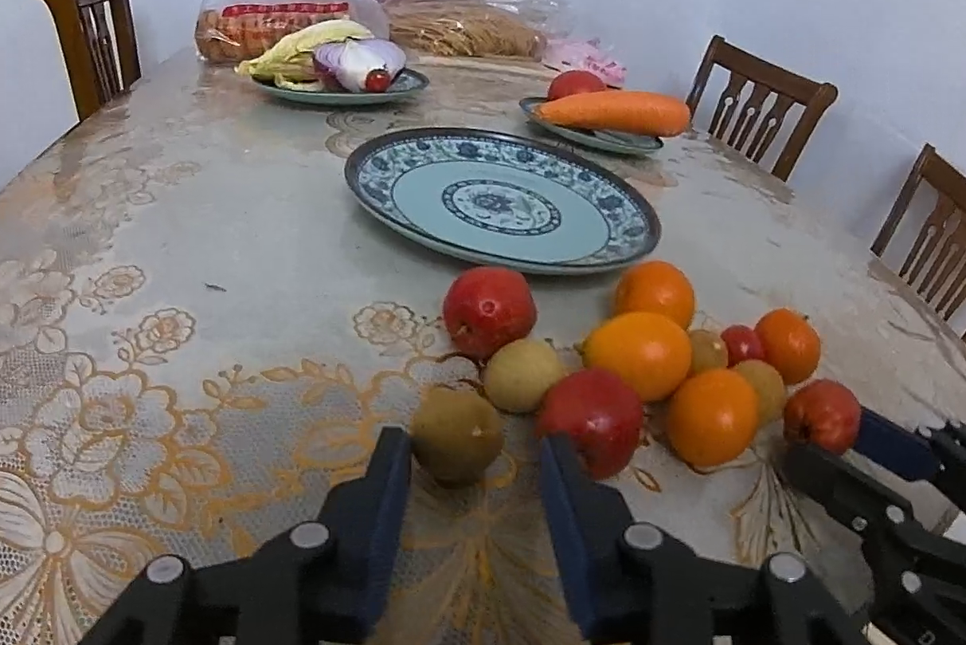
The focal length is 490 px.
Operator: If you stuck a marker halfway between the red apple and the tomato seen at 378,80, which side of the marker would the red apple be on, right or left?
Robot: right
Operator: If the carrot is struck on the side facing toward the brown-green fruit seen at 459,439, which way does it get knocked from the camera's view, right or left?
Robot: right
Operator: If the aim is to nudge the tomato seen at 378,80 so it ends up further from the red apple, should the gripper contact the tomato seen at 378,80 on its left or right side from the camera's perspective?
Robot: right
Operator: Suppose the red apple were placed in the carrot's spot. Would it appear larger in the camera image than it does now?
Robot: no
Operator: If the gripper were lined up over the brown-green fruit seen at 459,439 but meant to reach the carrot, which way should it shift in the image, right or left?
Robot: right
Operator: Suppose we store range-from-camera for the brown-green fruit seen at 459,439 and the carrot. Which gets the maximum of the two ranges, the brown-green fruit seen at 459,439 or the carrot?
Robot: the carrot
